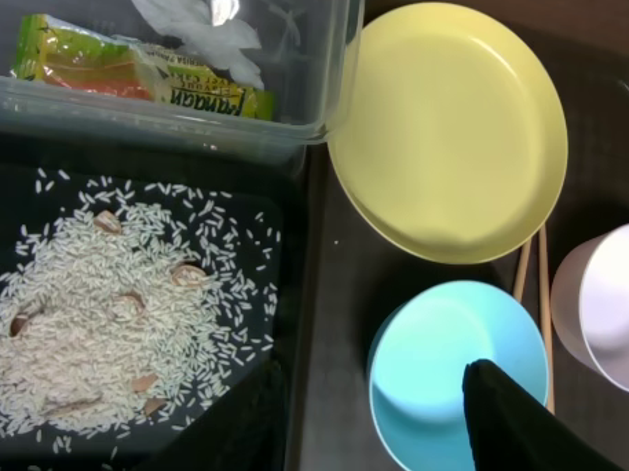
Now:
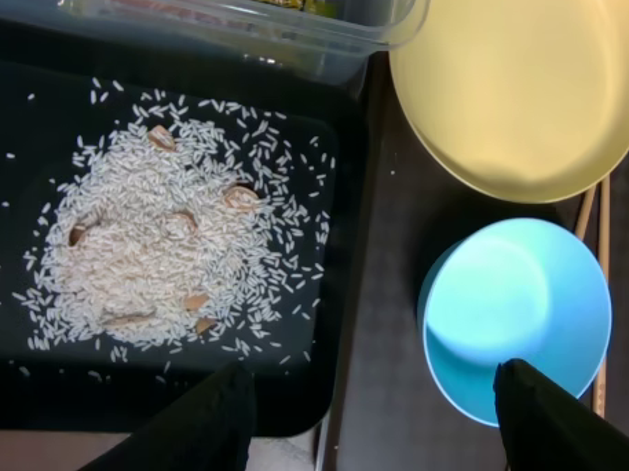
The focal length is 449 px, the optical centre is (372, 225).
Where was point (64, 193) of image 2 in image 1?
[5, 283]
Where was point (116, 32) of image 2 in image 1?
[61, 130]
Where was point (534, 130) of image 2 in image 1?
[467, 194]
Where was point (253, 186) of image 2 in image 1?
[201, 264]
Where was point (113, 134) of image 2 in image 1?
[58, 221]
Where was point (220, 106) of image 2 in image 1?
[167, 189]
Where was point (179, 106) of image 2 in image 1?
[126, 191]
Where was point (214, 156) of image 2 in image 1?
[161, 237]
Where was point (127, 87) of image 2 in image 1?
[73, 175]
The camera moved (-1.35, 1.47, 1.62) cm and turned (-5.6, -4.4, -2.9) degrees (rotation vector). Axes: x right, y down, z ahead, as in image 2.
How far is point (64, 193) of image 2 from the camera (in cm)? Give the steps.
Same point in image 1: (5, 283)
Lens distortion: small
With the camera's turn undone = (5, 283) rotated by (5.6, 4.4, 2.9) degrees = (60, 220)
Disparity in y = 220 - 193 = 27 px
Pixels from centre = 220 - 225 = -5 px
Depth = (focal length * move down - pixels from centre * move ahead) / disparity = (449 * 1.47 - (-5) * 1.62) / 27 = (660.03 - (-8.1)) / 27 = 668.13 / 27 = 24.7 cm
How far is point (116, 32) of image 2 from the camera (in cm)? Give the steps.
Same point in image 1: (61, 130)
Lens distortion: small
With the camera's turn undone = (61, 130) rotated by (5.6, 4.4, 2.9) degrees = (108, 74)
Disparity in y = 74 - 32 = 42 px
Pixels from centre = 74 - 225 = -151 px
Depth = (focal length * move down - pixels from centre * move ahead) / disparity = (449 * 1.47 - (-151) * 1.62) / 42 = (660.03 - (-244.62)) / 42 = 904.65 / 42 = 21.5 cm
